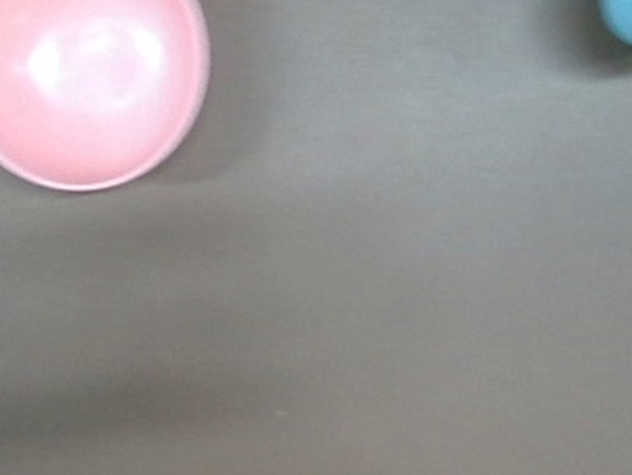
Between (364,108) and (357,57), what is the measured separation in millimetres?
28

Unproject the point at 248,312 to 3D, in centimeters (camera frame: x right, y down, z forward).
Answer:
(-4.1, 4.5, 48.6)

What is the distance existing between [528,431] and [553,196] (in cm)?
14.3

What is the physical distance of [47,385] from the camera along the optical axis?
49.1 cm

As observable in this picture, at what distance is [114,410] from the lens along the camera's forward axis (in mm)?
493

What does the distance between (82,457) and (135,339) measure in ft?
0.280

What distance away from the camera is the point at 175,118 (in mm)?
442

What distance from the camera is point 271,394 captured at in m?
0.492

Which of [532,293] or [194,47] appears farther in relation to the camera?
[532,293]

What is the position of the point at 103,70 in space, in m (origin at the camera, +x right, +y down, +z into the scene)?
(-0.119, -0.093, 0.462)

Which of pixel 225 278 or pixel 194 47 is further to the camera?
pixel 225 278

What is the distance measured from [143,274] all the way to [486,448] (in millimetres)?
235

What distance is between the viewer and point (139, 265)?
483 mm

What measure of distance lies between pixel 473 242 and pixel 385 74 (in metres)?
0.109

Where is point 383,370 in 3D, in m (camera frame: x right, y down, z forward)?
(0.040, 0.081, 0.490)

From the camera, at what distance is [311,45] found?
47.1 centimetres

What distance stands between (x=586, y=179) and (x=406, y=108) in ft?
0.366

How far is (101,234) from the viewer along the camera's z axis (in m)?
0.481

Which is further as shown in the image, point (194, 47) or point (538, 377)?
point (538, 377)

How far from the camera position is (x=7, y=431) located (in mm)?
494

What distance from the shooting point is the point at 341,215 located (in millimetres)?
481
